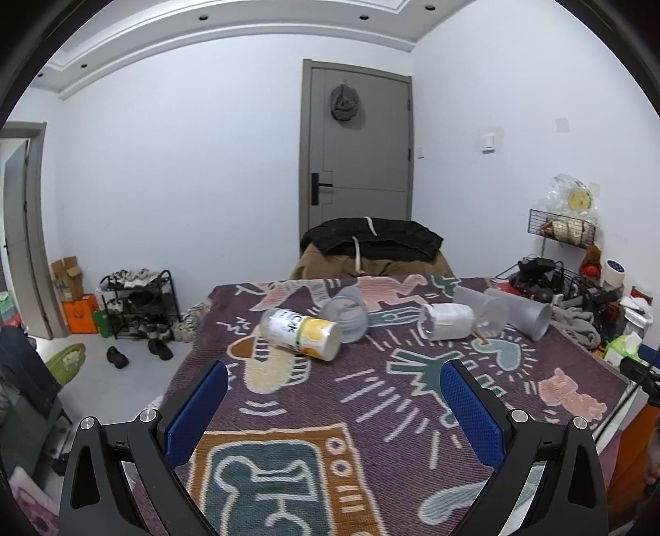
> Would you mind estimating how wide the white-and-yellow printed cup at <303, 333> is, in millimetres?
58 mm
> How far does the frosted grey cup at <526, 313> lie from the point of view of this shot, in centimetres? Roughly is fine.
42 cm
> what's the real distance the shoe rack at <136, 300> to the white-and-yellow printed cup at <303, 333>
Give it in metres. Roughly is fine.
1.81 m
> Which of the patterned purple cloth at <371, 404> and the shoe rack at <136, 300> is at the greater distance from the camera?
the shoe rack
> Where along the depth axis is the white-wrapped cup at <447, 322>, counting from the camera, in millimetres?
419 mm
